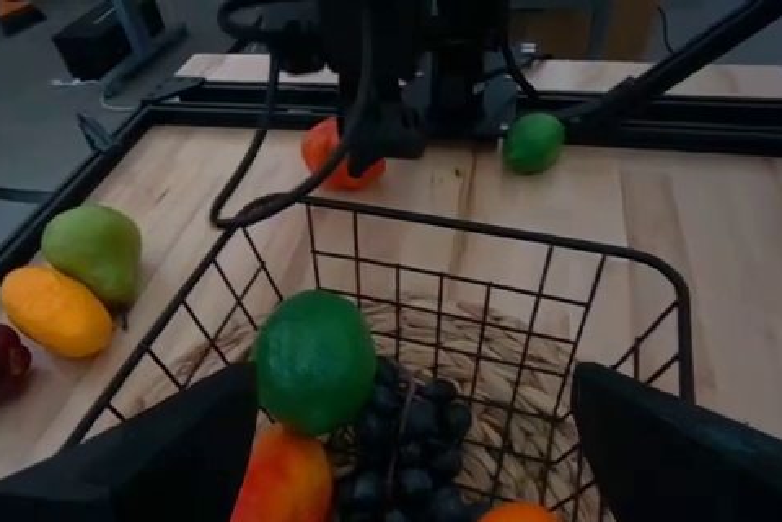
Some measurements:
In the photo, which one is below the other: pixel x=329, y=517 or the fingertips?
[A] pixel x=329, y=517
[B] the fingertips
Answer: A
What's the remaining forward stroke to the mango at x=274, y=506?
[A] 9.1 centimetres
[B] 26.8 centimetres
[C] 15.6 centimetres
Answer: A
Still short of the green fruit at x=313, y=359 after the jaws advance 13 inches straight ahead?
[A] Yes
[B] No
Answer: B
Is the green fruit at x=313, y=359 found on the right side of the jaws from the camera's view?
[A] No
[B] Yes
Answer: A
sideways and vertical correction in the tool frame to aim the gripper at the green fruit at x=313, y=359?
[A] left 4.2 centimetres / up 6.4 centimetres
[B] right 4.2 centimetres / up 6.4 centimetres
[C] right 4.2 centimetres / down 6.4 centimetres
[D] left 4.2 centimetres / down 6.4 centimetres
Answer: D
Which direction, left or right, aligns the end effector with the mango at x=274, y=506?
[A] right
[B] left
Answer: B
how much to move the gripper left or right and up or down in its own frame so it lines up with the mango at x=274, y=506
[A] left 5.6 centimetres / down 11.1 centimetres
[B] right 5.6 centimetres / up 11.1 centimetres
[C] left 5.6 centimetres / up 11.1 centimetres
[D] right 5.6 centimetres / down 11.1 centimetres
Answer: A
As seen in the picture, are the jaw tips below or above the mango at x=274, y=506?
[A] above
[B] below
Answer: A
